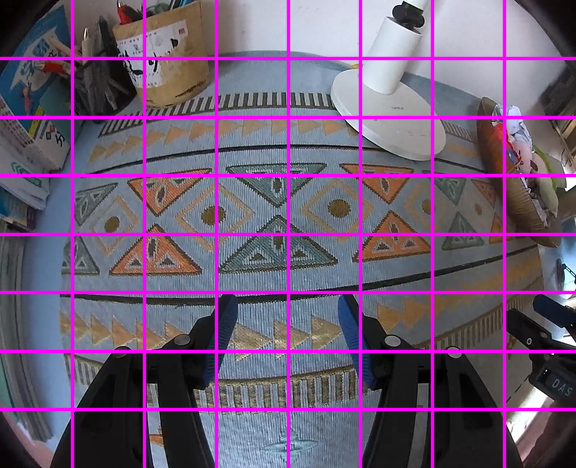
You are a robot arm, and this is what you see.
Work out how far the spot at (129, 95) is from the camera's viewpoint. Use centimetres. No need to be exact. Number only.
18
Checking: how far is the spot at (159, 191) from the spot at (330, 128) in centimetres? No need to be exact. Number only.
17
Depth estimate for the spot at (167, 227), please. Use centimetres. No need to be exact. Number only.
15
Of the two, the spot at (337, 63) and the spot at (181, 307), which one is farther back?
spot at (337, 63)
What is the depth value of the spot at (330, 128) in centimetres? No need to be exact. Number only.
19
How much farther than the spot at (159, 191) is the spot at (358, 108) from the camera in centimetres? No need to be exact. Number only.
3
